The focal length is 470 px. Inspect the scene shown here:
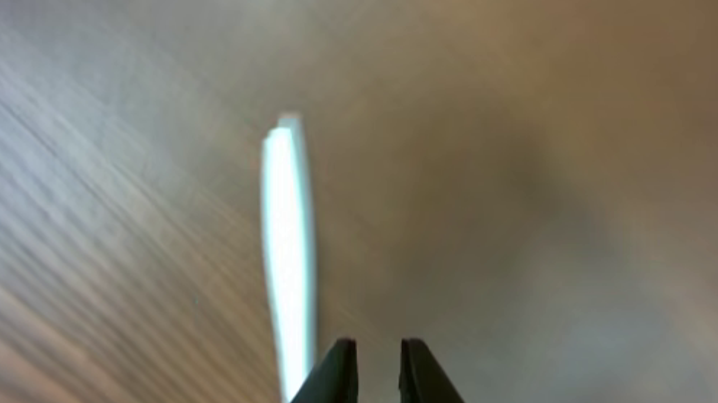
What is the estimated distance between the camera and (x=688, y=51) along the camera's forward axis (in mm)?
162

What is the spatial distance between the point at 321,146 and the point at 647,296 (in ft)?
0.493

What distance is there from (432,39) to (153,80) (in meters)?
0.099

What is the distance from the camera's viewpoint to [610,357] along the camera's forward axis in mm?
201

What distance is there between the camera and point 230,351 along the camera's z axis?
0.201 metres

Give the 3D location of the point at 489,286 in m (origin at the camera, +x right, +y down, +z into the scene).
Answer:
(0.053, 0.035, 0.191)

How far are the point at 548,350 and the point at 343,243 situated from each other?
102mm

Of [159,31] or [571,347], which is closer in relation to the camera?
[159,31]

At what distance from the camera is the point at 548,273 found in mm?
189

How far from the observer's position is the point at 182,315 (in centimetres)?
19.6

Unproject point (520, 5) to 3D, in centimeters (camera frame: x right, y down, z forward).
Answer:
(5.6, -6.8, 15.8)

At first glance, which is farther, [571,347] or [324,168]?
[571,347]

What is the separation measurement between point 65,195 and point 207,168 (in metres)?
0.055

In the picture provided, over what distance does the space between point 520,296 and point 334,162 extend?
9.5 centimetres

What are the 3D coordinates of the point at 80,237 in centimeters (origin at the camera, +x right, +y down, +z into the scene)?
(-10.7, 1.4, 18.6)

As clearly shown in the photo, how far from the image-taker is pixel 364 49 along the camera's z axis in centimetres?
16.4

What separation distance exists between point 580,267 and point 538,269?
0.018m

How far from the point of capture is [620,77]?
165mm

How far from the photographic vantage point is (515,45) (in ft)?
0.533

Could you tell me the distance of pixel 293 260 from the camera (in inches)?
7.40

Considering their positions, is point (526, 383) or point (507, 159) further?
point (526, 383)
